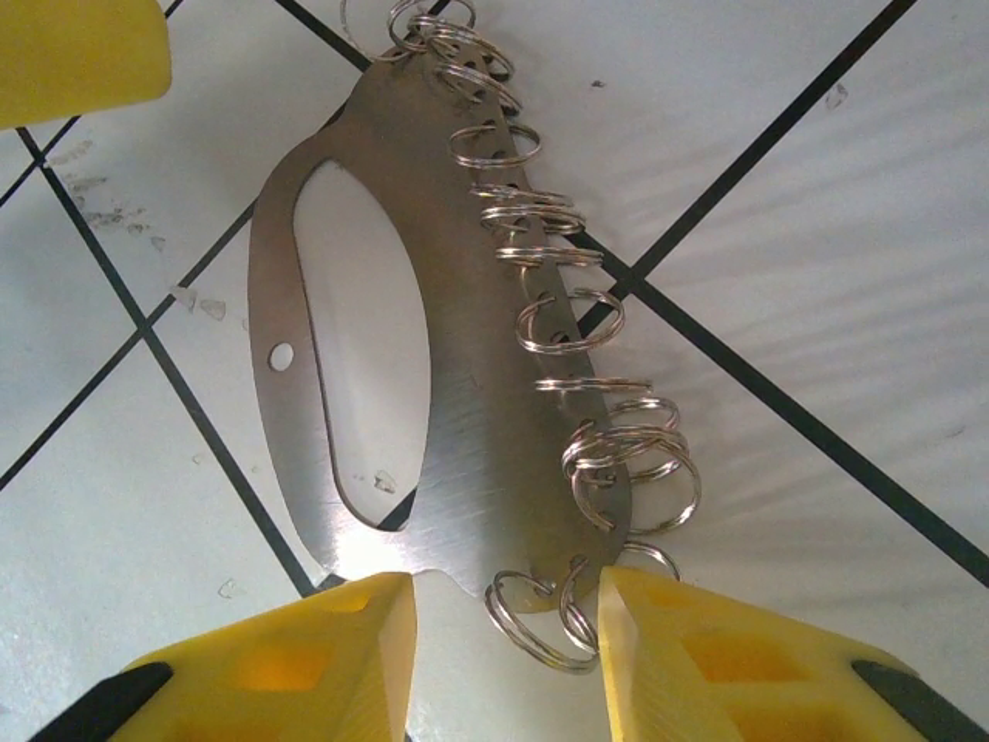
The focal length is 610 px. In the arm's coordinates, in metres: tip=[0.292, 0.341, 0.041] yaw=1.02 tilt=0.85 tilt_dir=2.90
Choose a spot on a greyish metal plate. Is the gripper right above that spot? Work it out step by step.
Greyish metal plate: at (496, 509)
Going straight down, the gripper lands at: (555, 599)
Gap right in the image: about -0.012 m
Gap up in the image: about 0.017 m
Image right, in the arm's axes = (cos(yaw), sin(yaw)) = (cos(1.02), sin(1.02)) = (0.523, 0.852)
Image up, in the arm's axes = (-sin(yaw), cos(yaw)) = (-0.852, 0.523)
Move = gap right * image right + gap up * image up = -0.012 * (0.523, 0.852) + 0.017 * (-0.852, 0.523) = (-0.021, -0.001) m
New position = tip + move = (0.292, 0.341) + (-0.021, -0.001) = (0.271, 0.340) m
Length of the move = sqrt((-0.021)^2 + (-0.001)^2) = 0.021 m
Lined up (within 0.02 m)? 0.021 >= 0.02, so no
